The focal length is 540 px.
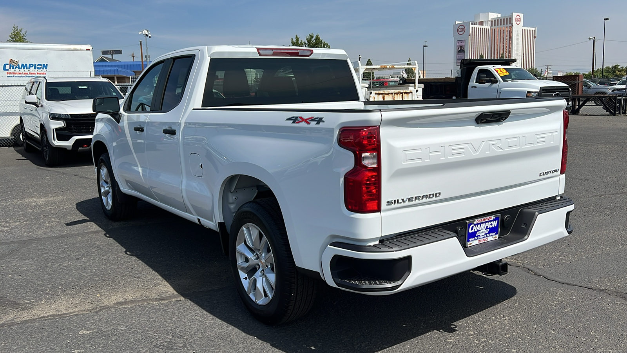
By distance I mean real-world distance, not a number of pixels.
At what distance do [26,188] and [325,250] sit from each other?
7.97 metres

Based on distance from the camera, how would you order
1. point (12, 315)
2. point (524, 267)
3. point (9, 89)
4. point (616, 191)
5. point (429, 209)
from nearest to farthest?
point (429, 209), point (12, 315), point (524, 267), point (616, 191), point (9, 89)

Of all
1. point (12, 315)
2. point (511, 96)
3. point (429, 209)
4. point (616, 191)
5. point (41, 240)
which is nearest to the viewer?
point (429, 209)

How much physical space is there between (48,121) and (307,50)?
853 cm

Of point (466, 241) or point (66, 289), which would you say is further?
point (66, 289)

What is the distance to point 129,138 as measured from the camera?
5605mm

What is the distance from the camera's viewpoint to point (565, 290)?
419cm

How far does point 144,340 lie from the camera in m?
3.53

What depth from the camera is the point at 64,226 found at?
655 centimetres

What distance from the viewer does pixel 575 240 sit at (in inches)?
215

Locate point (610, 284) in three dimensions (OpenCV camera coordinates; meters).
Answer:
(2.38, 0.86, 4.30)

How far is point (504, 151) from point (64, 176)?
31.0 ft

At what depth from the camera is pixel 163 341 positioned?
351cm

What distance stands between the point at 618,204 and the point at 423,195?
5.10 meters

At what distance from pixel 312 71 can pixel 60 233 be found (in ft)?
11.6

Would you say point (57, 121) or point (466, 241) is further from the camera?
point (57, 121)

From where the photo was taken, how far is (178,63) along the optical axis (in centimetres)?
499

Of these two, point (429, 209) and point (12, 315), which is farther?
point (12, 315)

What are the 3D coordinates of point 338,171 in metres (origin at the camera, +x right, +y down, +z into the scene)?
(0.14, -0.02, 2.92)

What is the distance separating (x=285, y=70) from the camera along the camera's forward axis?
16.6ft

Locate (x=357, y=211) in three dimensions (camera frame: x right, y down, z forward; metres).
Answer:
(0.24, 0.19, 2.88)

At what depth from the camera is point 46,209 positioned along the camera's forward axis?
7512 millimetres

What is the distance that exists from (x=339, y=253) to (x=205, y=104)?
217cm
